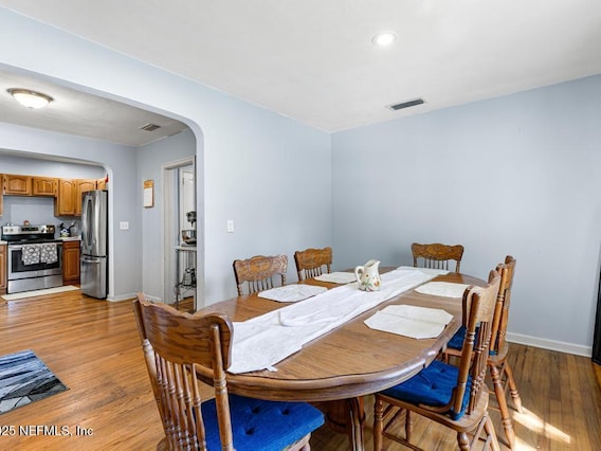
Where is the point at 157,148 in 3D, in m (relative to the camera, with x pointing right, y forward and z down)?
(-2.18, 4.71, -1.17)

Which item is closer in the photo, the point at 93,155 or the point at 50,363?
the point at 50,363

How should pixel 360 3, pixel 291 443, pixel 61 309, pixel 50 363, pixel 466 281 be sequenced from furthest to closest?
pixel 61 309
pixel 50 363
pixel 466 281
pixel 360 3
pixel 291 443

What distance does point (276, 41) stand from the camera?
6.94 feet

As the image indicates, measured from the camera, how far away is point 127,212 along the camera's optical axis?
16.4ft

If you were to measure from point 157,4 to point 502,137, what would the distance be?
315 centimetres

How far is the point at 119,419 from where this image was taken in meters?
1.97

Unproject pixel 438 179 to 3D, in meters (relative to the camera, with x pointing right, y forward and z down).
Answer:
(1.59, 3.39, -0.53)

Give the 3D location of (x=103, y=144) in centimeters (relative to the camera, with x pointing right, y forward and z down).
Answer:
(-299, 473, -123)

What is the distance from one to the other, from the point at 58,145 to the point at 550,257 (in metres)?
6.09

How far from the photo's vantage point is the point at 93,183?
6381mm

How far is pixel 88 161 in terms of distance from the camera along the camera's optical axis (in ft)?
15.4

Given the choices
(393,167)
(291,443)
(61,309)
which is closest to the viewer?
(291,443)

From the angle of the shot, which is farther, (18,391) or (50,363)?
(50,363)

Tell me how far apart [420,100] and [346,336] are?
9.19 feet

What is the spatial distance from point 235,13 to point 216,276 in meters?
2.05

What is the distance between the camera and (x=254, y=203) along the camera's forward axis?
325 cm

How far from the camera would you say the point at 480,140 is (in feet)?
10.2

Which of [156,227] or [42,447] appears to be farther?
[156,227]

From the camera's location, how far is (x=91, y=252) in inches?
201

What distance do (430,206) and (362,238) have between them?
980 mm

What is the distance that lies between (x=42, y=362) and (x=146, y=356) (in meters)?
2.63

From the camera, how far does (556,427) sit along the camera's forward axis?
172cm
